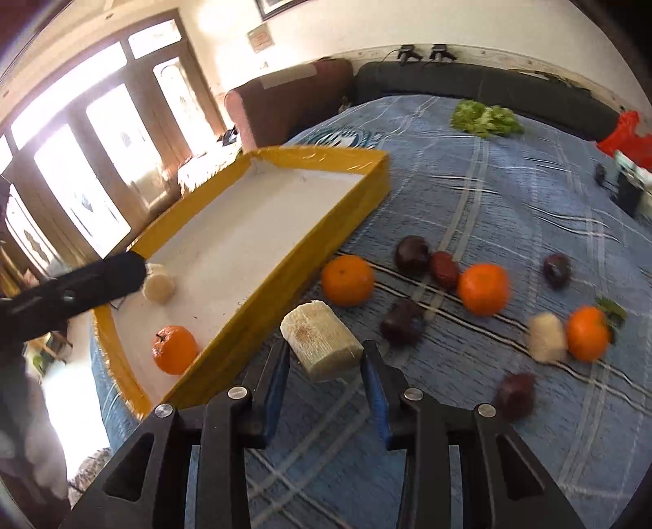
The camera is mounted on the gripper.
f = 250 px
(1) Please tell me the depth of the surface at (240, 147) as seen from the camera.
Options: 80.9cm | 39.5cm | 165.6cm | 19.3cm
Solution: 165.6cm
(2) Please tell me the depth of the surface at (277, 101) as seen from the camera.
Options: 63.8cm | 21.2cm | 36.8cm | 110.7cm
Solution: 110.7cm
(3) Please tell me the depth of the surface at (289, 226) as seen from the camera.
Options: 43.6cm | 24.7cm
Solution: 24.7cm
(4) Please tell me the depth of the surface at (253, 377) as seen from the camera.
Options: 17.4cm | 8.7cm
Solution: 8.7cm
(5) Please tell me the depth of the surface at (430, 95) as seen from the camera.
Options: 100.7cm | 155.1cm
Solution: 100.7cm
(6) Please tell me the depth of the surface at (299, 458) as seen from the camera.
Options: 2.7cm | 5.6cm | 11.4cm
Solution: 11.4cm
